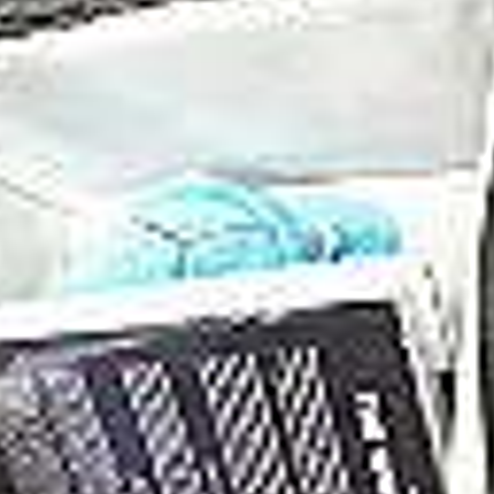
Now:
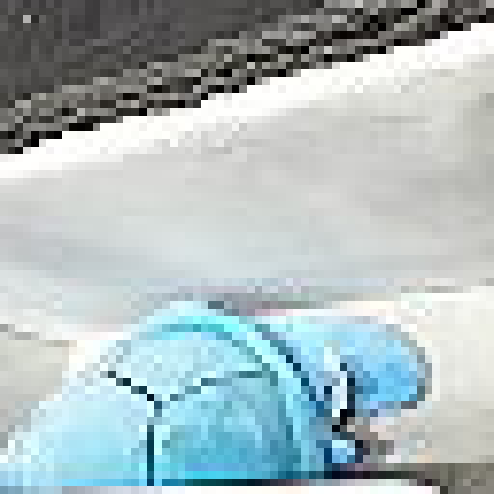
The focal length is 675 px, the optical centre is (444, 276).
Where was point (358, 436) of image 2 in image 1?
hidden
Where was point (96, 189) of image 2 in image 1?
[130, 97]
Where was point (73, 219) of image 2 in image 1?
[103, 123]
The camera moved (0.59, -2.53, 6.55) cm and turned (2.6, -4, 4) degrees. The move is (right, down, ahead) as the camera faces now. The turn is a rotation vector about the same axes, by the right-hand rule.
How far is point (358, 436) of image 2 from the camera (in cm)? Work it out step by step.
Same point in image 1: hidden, so can't triangulate
Depth ≈ 30.6 cm
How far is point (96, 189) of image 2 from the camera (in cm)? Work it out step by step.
Same point in image 1: (130, 97)
Lens distortion: small
With the camera's turn undone = (130, 97) rotated by (-2.6, 4, -4) degrees = (178, 154)
Shift in x = 178 - 96 = 82 px
Pixels from centre = 178 - 444 = -266 px
Depth = (focal length × move right - pixels from centre × move ahead) / shift = (675 × 0.59 - (-266) × 6.55) / 82 = (398.25 - (-1742.3)) / 82 = 2140.55 / 82 = 26.1 cm
